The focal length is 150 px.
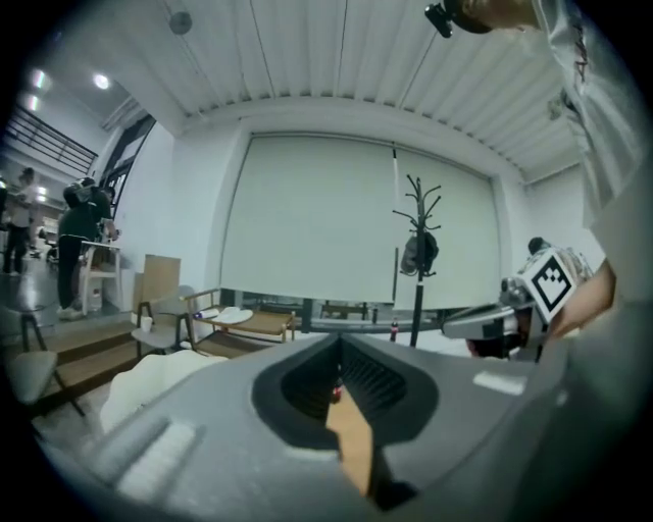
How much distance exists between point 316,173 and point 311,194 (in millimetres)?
239

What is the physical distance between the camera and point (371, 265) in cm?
142.5

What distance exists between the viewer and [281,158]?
4.792 ft

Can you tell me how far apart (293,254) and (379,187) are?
1099 mm

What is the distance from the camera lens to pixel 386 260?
1438mm

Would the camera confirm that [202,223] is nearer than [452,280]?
Yes

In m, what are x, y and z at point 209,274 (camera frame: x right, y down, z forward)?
(-1.141, 0.190, 1.174)

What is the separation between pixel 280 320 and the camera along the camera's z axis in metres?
0.906

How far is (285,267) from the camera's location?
4.506ft

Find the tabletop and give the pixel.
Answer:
(354, 439)

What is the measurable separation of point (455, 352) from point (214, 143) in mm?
3305

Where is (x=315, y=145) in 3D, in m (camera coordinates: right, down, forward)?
(-0.211, -1.209, 1.497)

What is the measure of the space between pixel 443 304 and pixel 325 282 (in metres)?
1.305

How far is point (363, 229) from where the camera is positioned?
144.8 cm

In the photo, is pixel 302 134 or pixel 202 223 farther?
pixel 302 134

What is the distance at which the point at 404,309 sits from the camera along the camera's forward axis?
4.614 ft

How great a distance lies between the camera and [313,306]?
1420 mm
